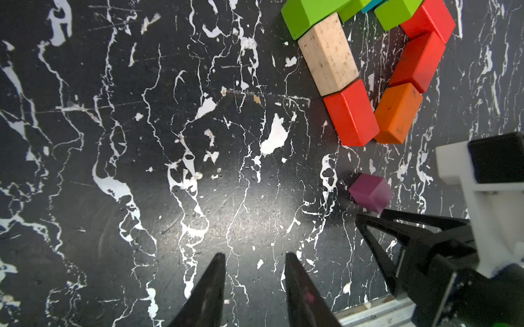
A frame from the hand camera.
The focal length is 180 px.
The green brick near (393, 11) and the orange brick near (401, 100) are 92 millimetres apart.
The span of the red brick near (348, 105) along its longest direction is 59 millimetres.
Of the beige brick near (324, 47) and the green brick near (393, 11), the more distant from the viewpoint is the green brick.
